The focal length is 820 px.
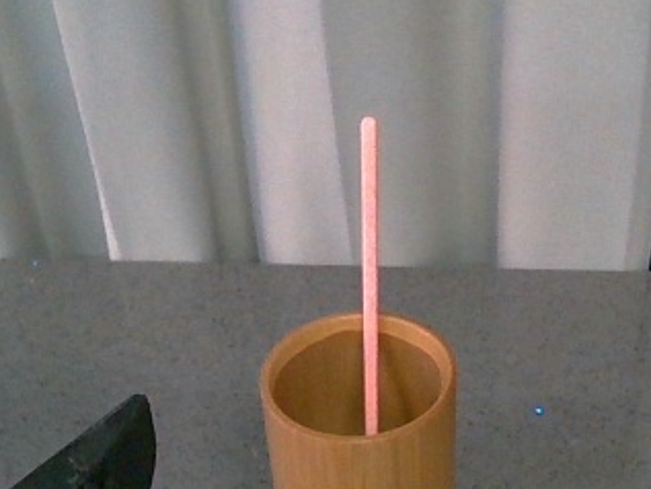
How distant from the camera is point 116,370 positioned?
0.563 meters

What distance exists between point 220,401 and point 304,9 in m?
0.260

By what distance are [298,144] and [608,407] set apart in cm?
28.6

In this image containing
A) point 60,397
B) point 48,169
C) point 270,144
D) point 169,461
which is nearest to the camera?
point 169,461

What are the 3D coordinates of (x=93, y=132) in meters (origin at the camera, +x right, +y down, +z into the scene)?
(-0.169, -0.083, 0.620)

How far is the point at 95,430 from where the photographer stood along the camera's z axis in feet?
0.307

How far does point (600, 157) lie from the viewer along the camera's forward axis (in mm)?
579

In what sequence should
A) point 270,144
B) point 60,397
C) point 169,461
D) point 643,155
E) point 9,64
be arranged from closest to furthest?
1. point 169,461
2. point 60,397
3. point 643,155
4. point 270,144
5. point 9,64

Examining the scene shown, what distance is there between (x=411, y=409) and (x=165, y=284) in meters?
0.320

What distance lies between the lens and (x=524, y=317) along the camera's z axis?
58.0 cm

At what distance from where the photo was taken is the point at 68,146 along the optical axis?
27.37 inches

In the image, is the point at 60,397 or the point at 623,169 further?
the point at 623,169

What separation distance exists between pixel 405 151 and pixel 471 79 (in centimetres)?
7.2

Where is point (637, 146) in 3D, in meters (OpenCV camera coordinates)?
(0.226, -0.071, 0.572)

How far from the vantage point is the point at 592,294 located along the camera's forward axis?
0.599 meters

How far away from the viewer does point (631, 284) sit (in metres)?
0.606

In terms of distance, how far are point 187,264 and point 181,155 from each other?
9.0 centimetres

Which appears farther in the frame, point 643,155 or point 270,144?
point 270,144

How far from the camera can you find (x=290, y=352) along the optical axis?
357mm

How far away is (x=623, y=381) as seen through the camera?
514 millimetres

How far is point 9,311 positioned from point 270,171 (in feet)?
0.720

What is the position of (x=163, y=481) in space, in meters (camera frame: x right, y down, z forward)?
(-0.090, 0.133, 0.471)

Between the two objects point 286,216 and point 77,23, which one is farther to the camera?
point 286,216
